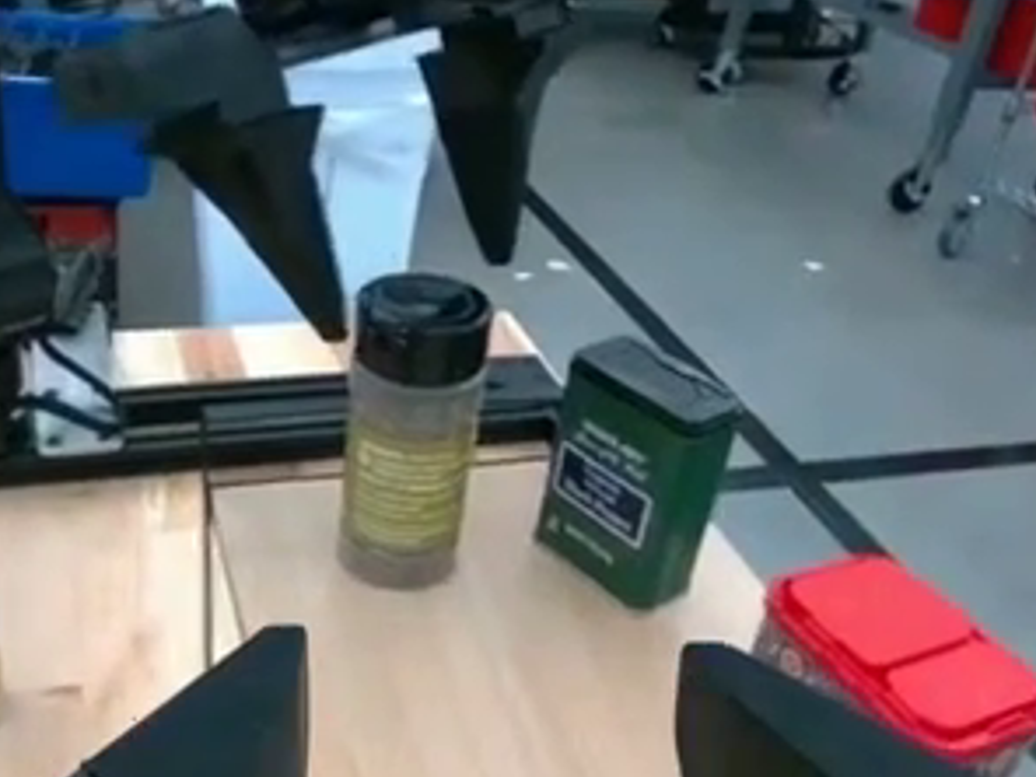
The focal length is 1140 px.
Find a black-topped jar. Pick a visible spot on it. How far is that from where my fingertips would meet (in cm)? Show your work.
Where the fingertips would meet: at (502, 682), depth ≈ 10.9 cm
Black-topped jar: at (425, 313), depth ≈ 36.2 cm
Ahead = object depth - fingertip depth = 36.2 - 10.9 = 25.3 cm
Right of the fingertips ≈ 0.0 cm
Down from the fingertips ≈ -7.5 cm
Total distance = √(ahead² + right² + down²) = √(25.3² + 0.0² + (-7.5)²) = 26.4 cm
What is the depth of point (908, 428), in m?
2.317
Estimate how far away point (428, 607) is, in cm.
40.4
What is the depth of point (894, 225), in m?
3.206
